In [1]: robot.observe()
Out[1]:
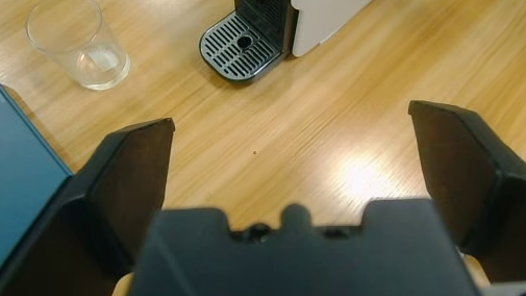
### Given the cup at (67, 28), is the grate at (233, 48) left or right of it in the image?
Right

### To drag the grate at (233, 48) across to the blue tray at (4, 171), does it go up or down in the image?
Down

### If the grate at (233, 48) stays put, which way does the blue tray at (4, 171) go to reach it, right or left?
Right

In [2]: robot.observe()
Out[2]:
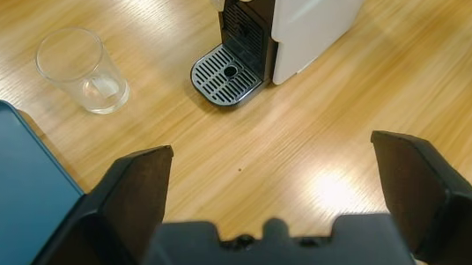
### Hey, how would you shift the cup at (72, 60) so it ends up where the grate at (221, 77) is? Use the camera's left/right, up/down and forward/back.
Right by 18.1 cm; down by 1.1 cm; forward by 3.5 cm

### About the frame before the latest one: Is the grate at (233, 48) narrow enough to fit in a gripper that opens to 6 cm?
No

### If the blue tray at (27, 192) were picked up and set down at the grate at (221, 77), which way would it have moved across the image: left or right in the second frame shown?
Right

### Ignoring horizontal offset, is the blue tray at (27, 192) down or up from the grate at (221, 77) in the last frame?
Down

